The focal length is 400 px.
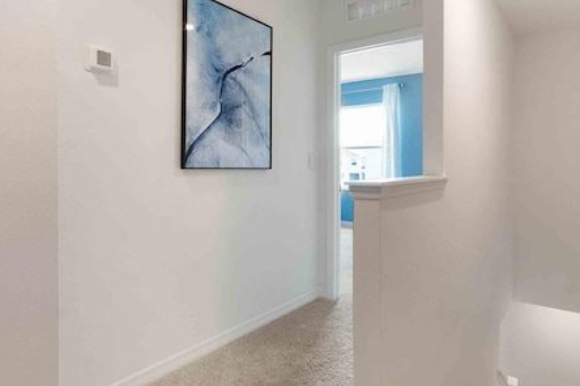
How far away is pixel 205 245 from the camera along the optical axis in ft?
7.60

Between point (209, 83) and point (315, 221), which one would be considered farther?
point (315, 221)

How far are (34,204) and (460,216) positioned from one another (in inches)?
88.7

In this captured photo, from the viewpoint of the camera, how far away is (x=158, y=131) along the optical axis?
6.61 feet

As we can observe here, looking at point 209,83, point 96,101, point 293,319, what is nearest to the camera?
point 96,101

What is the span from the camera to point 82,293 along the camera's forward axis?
1731mm

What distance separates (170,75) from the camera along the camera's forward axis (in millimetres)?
2057

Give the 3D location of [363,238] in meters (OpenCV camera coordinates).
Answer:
(0.31, 0.19, 1.68)

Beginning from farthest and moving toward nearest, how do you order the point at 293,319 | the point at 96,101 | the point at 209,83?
the point at 293,319
the point at 209,83
the point at 96,101

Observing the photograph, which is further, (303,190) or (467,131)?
(303,190)

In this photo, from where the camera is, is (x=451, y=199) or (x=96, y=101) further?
(x=451, y=199)

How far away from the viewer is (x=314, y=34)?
10.5 ft

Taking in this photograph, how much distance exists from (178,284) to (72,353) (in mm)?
594

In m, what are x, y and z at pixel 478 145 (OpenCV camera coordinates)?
(1.30, -0.33, 2.79)

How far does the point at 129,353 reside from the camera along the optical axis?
1.92 m

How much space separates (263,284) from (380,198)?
1380 millimetres

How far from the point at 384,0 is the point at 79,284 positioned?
2.67 metres

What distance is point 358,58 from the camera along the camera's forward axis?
541cm

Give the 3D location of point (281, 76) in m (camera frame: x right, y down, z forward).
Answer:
(-0.06, -0.83, 2.86)

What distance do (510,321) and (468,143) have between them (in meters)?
2.38

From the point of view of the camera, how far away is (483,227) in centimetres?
295

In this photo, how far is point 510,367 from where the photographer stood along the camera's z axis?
15.4 feet

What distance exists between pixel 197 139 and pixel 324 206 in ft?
4.55
